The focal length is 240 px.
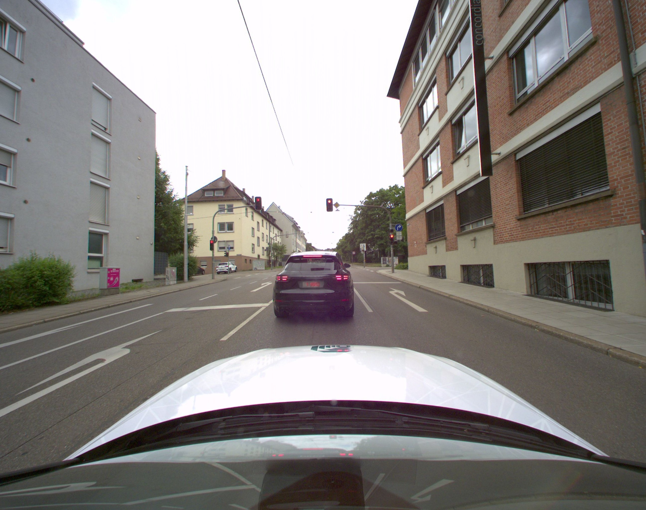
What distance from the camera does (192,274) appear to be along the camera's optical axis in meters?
18.5

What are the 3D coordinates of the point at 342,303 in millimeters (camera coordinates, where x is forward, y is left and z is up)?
(5444, -327, -1105)

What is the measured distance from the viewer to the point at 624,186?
527 cm

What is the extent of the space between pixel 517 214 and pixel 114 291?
17.2 m

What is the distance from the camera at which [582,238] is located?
613 cm

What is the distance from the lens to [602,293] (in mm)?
5839

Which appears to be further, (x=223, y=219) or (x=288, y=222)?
(x=288, y=222)

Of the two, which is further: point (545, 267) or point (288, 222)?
point (288, 222)

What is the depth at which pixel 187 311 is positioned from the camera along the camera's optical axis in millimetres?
7397

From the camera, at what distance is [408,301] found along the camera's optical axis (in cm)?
789

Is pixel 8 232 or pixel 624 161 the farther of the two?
pixel 8 232

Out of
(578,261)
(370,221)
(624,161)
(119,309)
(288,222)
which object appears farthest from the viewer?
(288,222)

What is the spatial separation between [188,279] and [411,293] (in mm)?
16500

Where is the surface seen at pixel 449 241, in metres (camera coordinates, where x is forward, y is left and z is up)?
(13.00, -6.55, 0.64)

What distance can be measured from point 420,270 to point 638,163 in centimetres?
1262

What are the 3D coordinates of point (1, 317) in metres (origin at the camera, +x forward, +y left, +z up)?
(7.33, 9.87, -1.91)

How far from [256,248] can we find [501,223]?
40.7 meters

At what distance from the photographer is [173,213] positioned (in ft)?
65.9

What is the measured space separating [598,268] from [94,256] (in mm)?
21102

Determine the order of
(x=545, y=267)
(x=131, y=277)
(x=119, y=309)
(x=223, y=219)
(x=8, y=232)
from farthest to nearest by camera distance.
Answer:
1. (x=223, y=219)
2. (x=131, y=277)
3. (x=8, y=232)
4. (x=119, y=309)
5. (x=545, y=267)

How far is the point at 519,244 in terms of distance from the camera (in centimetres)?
818

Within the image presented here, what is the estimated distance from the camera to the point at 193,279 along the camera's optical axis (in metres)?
18.9

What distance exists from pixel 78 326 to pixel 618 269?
13015 millimetres
